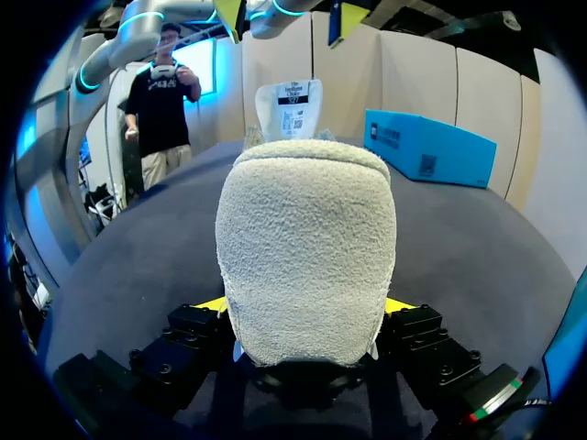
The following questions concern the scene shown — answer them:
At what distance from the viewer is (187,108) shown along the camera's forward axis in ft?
4.637

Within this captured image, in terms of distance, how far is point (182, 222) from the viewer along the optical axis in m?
0.240

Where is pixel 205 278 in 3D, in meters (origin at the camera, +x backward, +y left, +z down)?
(-0.159, 0.094, 0.049)

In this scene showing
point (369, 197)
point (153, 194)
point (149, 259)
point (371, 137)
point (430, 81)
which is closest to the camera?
point (369, 197)

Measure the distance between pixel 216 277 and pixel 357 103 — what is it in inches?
71.07

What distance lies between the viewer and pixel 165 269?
163 millimetres

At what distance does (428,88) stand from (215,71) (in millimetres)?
2060

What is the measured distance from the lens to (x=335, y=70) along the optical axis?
4.006ft

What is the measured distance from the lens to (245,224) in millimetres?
54

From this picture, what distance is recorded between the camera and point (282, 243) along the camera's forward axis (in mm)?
53

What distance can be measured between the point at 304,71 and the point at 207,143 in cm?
120.4

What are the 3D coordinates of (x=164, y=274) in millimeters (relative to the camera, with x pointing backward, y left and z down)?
(-158, 148, 51)

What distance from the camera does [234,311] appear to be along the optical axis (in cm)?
6.2

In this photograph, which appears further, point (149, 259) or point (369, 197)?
point (149, 259)

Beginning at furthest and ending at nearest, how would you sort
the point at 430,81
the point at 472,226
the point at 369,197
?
1. the point at 430,81
2. the point at 472,226
3. the point at 369,197

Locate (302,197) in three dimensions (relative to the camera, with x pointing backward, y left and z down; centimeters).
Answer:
(-5.1, 0.1, -0.7)

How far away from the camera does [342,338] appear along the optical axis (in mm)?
57

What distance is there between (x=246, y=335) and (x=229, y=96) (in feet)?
6.840

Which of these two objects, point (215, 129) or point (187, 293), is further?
point (215, 129)

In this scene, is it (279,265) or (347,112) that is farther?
(347,112)

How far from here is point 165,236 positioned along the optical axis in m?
0.213

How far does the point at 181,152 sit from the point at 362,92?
156.5 cm

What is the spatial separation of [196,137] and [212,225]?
76.63 inches
